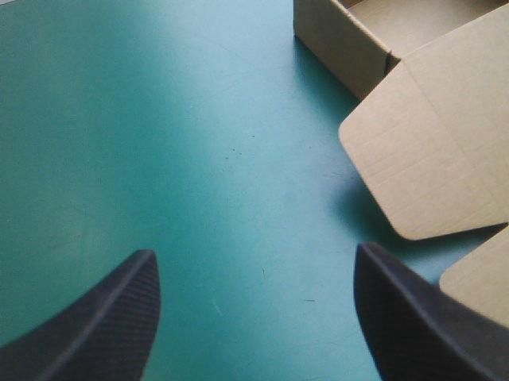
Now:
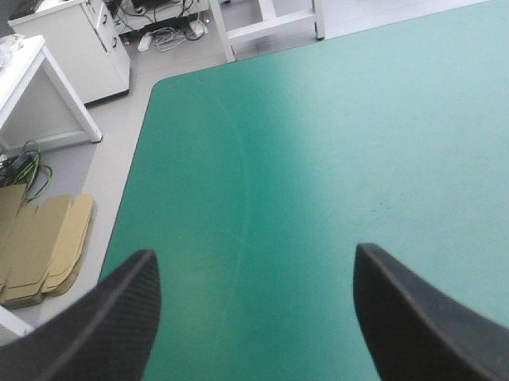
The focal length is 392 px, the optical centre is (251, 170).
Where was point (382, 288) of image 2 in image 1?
on the gripper
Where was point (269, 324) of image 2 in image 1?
hidden
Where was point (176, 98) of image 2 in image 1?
out of view
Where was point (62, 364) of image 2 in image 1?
on the gripper
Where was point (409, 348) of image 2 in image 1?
on the gripper
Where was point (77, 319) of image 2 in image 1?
on the gripper
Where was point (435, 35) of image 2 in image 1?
out of view
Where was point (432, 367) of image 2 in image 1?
on the gripper
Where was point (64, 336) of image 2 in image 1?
on the gripper
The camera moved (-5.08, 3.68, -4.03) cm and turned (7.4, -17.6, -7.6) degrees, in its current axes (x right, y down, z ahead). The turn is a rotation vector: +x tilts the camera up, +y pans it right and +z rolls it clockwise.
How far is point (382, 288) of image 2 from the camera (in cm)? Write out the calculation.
Same point in image 1: it moves with the camera, so can't triangulate
Estimated depth ≈ 9.6 cm
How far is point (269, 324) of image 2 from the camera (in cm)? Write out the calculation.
Same point in image 1: hidden, so can't triangulate
Estimated depth ≈ 41.4 cm
